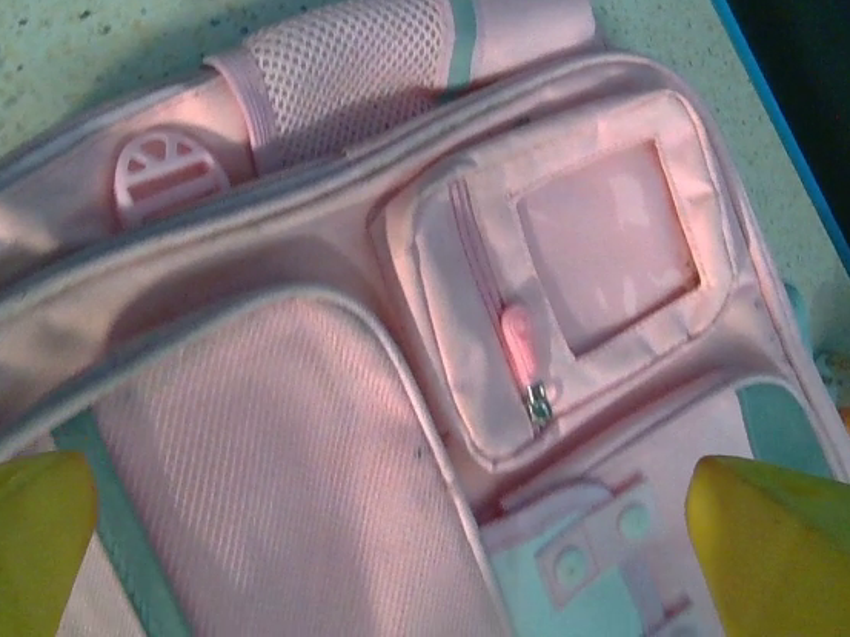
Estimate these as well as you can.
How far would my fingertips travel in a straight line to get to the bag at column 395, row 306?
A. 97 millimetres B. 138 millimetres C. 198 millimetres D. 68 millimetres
A. 97 millimetres
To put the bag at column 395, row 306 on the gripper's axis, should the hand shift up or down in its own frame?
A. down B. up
A. down
